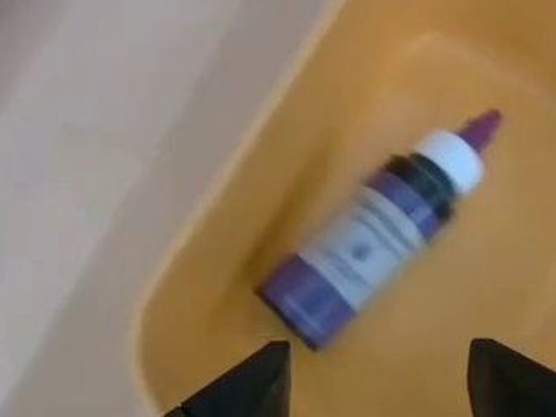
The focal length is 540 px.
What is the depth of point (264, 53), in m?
0.23
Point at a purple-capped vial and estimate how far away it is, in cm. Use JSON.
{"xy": [327, 279], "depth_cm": 19.1}
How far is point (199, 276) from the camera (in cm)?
17.1
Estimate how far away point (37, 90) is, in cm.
22.7
